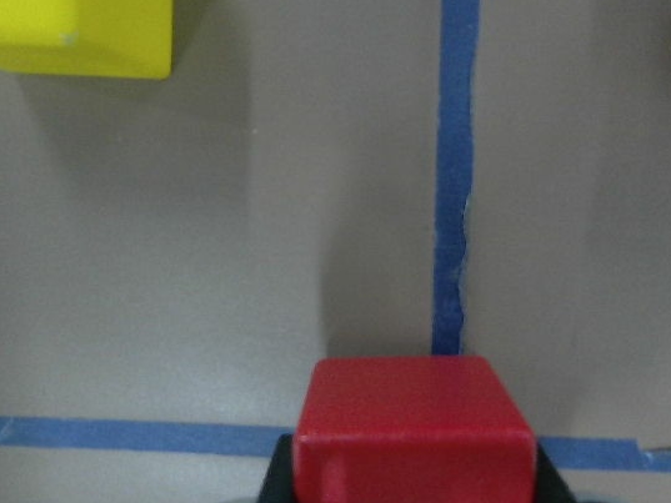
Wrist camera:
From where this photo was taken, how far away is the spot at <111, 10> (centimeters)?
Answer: It's about 12.7 centimetres away.
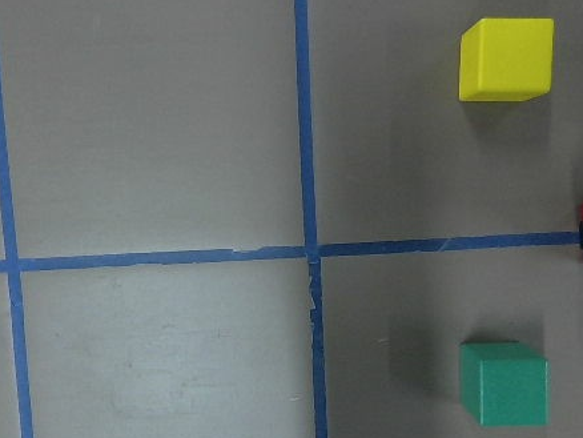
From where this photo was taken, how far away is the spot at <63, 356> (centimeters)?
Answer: It's about 48.4 centimetres away.
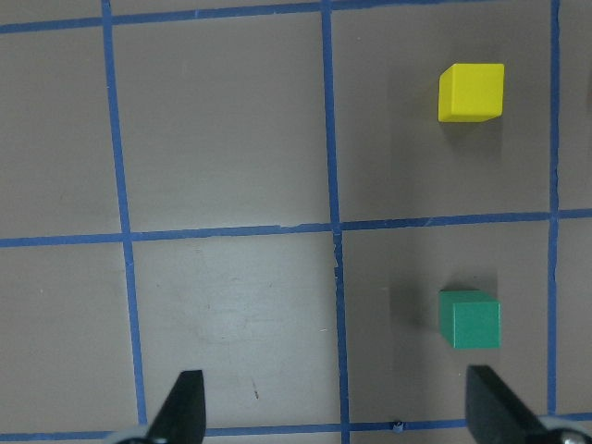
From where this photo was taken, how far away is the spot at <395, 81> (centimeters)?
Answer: It's about 46.6 centimetres away.
